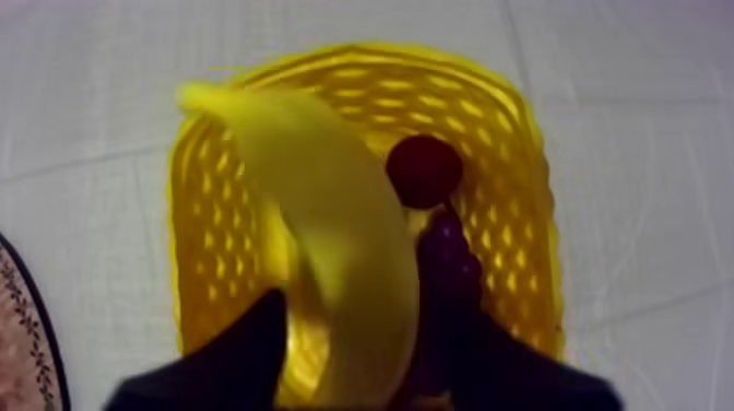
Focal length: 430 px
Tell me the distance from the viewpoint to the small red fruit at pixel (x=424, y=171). 24.5 cm.
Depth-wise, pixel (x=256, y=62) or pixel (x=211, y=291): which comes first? Pixel (x=211, y=291).
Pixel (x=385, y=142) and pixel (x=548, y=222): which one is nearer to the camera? Pixel (x=548, y=222).
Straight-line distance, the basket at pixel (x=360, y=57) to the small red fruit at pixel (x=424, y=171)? 8.2 cm.
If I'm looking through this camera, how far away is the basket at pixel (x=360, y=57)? 19.0 cm.
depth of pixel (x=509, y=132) 21.1 cm.
